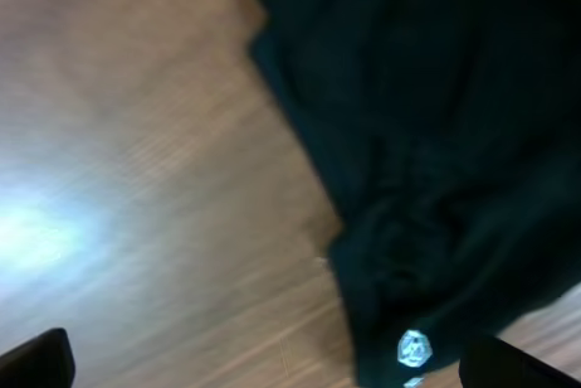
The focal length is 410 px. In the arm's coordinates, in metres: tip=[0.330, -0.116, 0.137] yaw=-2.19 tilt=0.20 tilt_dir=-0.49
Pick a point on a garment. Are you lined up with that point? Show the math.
Garment: pixel (475, 90)
Going straight down, the gripper lands at: (283, 201)
Gap right in the image ≈ 0.102 m
Gap up in the image ≈ 0.063 m
Image right, in the arm's axes = (cos(yaw), sin(yaw)) = (cos(-2.19), sin(-2.19)) = (-0.580, -0.814)
Image up, in the arm's axes = (-sin(yaw), cos(yaw)) = (0.814, -0.580)
Move = gap right * image right + gap up * image up = 0.102 * (-0.580, -0.814) + 0.063 * (0.814, -0.580) = (-0.008, -0.120) m
New position = tip + move = (0.330, -0.116) + (-0.008, -0.120) = (0.322, -0.236) m
Distance to move = sqrt((-0.008)^2 + (-0.120)^2) = 0.120 m
Lined up (within 0.02 m)? 0.120 >= 0.02, so no
